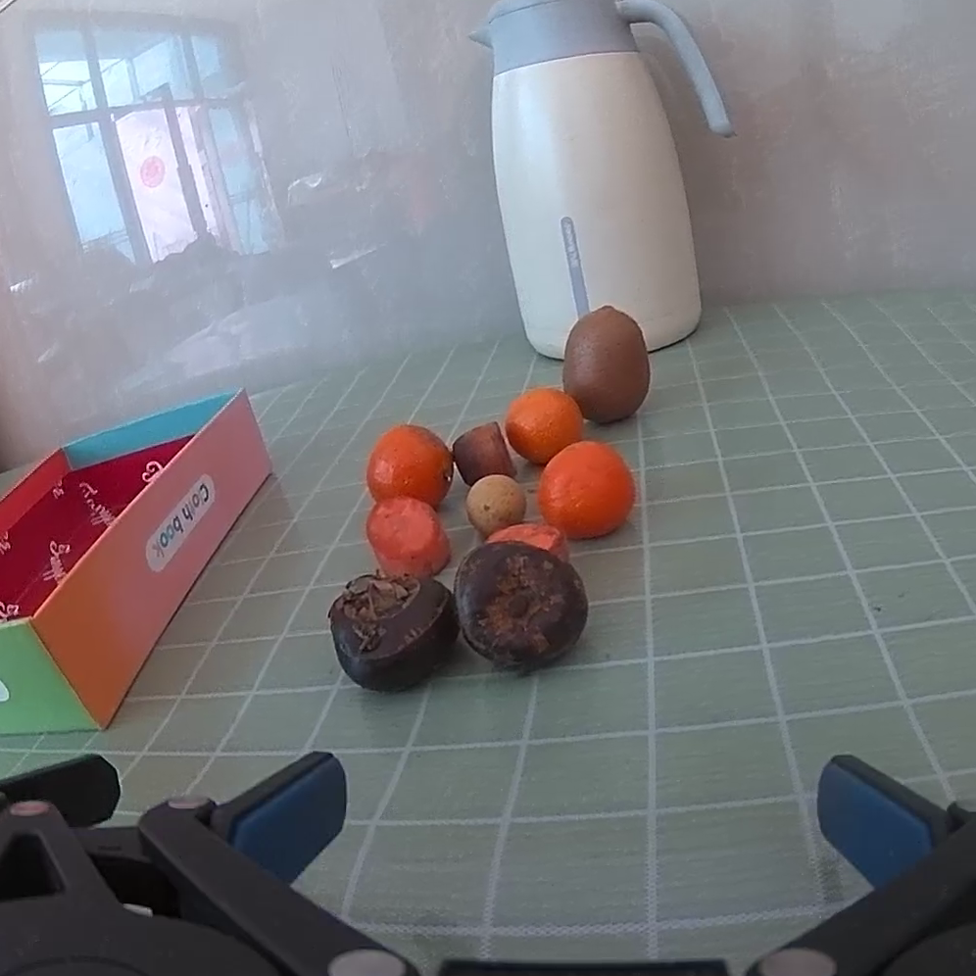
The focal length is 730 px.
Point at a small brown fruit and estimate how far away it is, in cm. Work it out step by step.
Pixel: (495, 504)
Endpoints: (467, 515), (524, 489)
Apparent size = √((524 - 467)² + (515 - 489)²) = 63 px
True size ≈ 2.6 cm
Depth = focal length · true size / apparent size = 730 · 2.6 / 63 = 30.1 cm
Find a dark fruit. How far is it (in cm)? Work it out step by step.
Pixel: (522, 606)
Endpoints: (456, 606), (588, 606)
Apparent size = 588 - 456 = 132 px
True size ≈ 4.2 cm
Depth = focal length · true size / apparent size = 730 · 4.2 / 132 = 23.2 cm
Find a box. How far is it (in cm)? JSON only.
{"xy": [32, 627], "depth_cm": 21.1}
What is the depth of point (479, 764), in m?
0.203
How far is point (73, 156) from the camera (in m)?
0.490
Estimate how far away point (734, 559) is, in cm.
26.7
